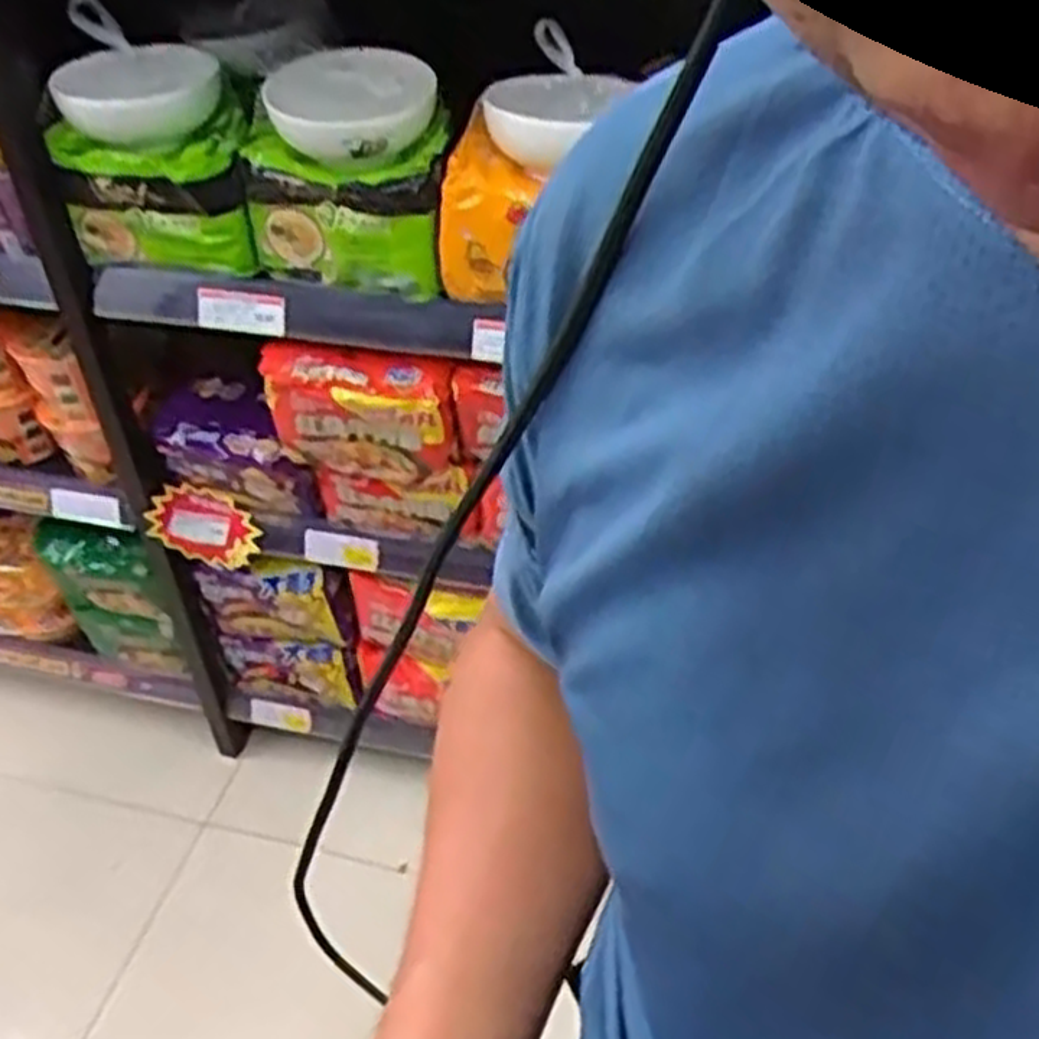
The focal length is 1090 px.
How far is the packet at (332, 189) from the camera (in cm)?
103.9
